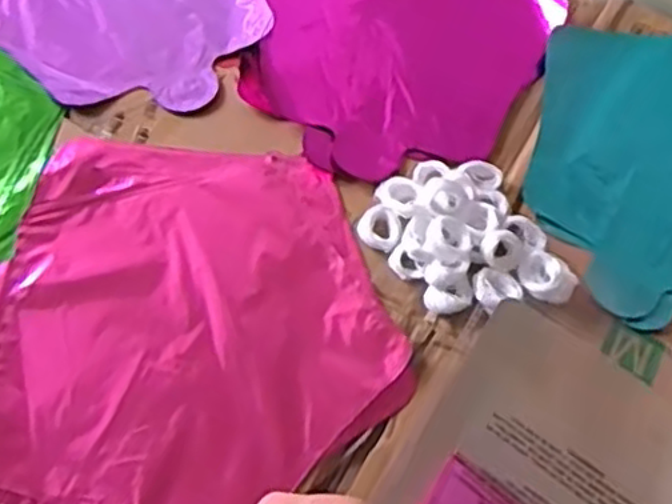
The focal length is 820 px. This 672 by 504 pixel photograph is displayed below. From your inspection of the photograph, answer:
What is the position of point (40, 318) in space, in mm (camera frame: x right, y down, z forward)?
(-174, 38, 492)

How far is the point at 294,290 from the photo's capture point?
502 millimetres

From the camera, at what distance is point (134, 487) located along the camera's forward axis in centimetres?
45.2

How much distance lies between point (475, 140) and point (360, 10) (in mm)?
151

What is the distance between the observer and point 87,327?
1.601ft

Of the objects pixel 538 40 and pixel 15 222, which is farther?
pixel 538 40

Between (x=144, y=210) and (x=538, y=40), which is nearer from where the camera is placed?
(x=144, y=210)

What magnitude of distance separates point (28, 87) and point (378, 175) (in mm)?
256

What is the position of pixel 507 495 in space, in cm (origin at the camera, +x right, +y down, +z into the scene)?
(6.3, 8.7, 30.8)

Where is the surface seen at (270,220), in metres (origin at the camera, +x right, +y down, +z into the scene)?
(-0.042, -0.021, 0.521)

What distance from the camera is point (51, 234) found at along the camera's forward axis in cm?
51.5

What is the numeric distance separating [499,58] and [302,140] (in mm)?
170

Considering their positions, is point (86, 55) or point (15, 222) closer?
point (15, 222)

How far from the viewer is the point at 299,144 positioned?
0.551 meters

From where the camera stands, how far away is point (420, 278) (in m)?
0.503

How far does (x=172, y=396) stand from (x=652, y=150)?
0.359 m

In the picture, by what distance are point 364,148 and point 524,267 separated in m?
0.134

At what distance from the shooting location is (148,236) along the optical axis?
20.25 inches

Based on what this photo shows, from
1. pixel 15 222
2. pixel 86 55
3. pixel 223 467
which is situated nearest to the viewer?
pixel 223 467

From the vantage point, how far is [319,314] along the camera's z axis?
0.494 metres

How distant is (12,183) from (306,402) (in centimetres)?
23.8

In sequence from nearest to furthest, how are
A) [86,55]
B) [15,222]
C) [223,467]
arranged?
[223,467] < [15,222] < [86,55]

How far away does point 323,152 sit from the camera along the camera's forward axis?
1.798 ft
